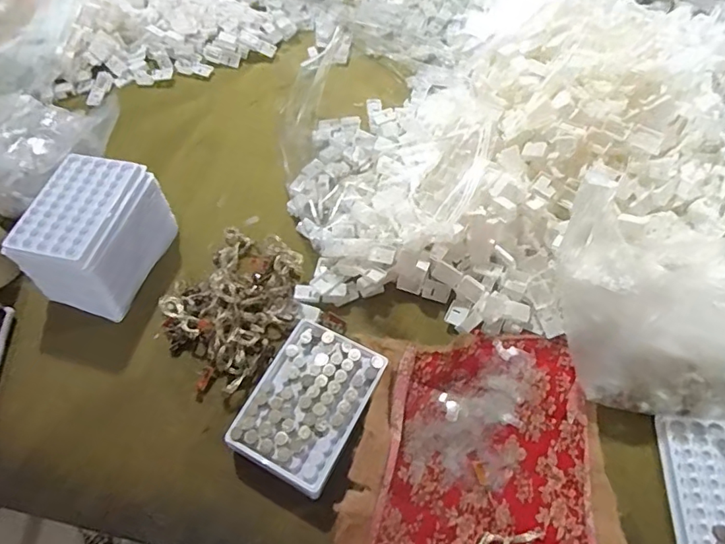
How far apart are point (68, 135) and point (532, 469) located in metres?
0.622

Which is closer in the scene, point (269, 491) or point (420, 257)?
point (269, 491)

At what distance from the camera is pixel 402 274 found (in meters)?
0.533

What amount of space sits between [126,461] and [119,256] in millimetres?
201

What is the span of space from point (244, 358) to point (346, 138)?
1.047 ft

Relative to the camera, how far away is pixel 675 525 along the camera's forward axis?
425mm

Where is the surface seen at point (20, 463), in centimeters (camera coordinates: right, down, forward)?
(-32.3, 18.0, 48.7)

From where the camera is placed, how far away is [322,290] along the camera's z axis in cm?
54.1

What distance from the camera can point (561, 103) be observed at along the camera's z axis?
53.0 centimetres

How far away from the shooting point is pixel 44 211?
0.514 m

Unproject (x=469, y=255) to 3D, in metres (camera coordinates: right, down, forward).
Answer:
(0.112, -0.017, 0.540)

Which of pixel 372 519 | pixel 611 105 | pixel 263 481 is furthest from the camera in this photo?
pixel 611 105

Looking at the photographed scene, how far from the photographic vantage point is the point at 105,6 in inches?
29.83

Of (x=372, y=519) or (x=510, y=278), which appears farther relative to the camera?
(x=510, y=278)

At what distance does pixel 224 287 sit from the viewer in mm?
542

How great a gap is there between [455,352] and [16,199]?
52.4cm

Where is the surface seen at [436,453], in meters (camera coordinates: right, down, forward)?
(0.065, 0.161, 0.458)

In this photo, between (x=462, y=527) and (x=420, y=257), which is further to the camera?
(x=420, y=257)

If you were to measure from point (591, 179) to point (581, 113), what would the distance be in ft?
0.397

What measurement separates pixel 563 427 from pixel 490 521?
0.106 meters

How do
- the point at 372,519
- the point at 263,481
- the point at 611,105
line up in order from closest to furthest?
the point at 372,519, the point at 263,481, the point at 611,105

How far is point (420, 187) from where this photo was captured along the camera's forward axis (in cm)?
55.4

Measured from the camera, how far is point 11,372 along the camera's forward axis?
0.535 meters
